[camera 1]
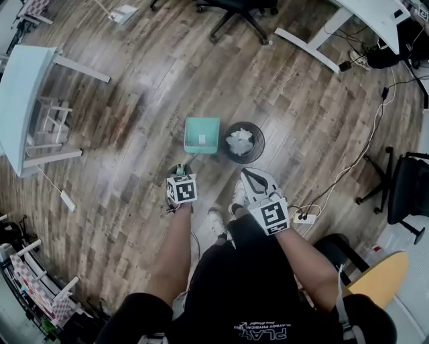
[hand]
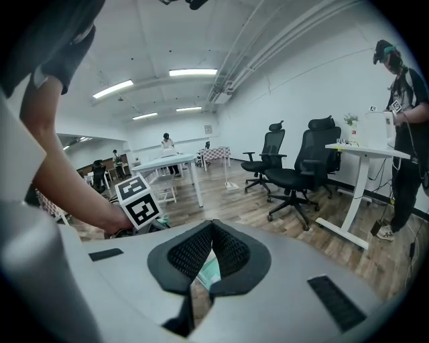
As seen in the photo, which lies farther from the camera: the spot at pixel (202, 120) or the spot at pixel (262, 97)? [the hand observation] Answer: The spot at pixel (202, 120) is the farther one.
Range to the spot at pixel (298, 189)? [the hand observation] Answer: About 0.70 meters from the camera.
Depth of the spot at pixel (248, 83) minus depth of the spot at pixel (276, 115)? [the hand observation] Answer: My estimate is 0.55 meters.
